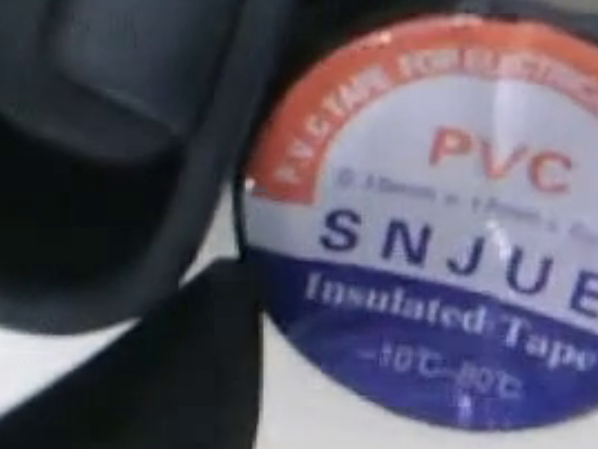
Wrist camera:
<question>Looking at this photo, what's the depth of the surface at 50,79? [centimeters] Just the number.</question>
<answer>12.9</answer>
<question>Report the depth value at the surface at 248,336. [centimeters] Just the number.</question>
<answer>11.8</answer>
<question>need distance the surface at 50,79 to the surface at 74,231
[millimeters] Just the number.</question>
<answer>18</answer>
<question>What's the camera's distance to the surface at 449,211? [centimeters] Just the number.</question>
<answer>11.2</answer>
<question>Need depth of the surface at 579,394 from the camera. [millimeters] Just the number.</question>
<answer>117</answer>
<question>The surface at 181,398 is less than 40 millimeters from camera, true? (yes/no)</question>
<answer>No.</answer>
